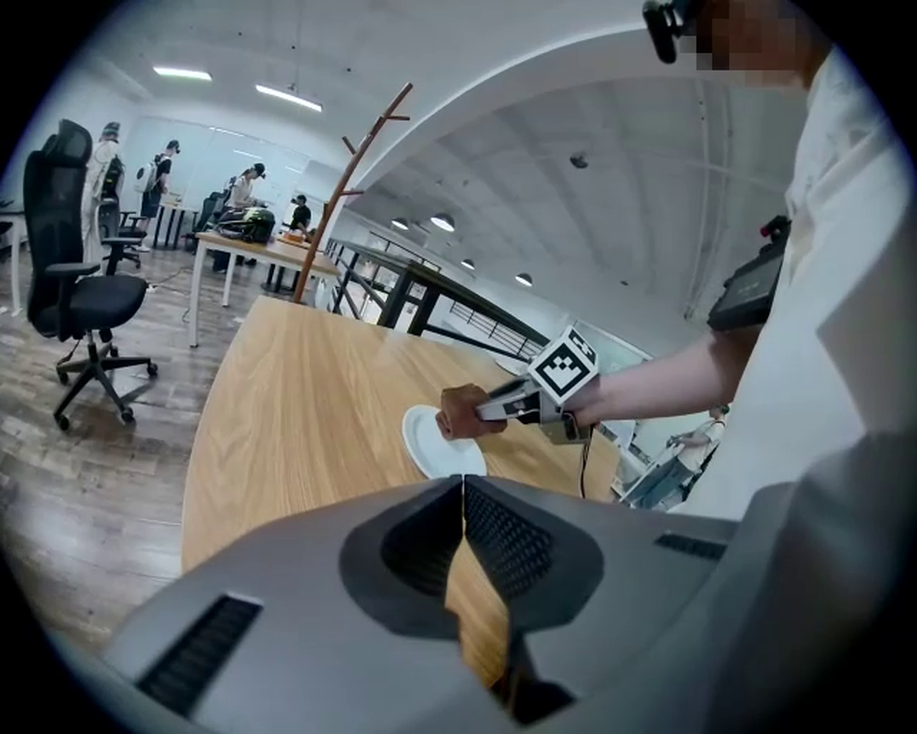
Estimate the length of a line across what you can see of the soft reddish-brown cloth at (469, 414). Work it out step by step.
Real span: about 8.6 cm
Endpoints: (464, 386), (474, 437)
Span in the image = sqrt((474 - 464)^2 + (437 - 386)^2) = 52 px
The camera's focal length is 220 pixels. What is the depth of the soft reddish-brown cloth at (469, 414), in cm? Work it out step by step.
Depth = focal length * real span / span in the image = 220 * 8.6 / 52 = 36.4 cm
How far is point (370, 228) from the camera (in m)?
5.463
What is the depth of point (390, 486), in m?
0.213
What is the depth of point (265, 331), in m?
0.336
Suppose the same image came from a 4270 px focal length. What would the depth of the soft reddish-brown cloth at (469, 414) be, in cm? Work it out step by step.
Depth = focal length * real span / span in the image = 4270 * 8.6 / 52 = 706.2 cm
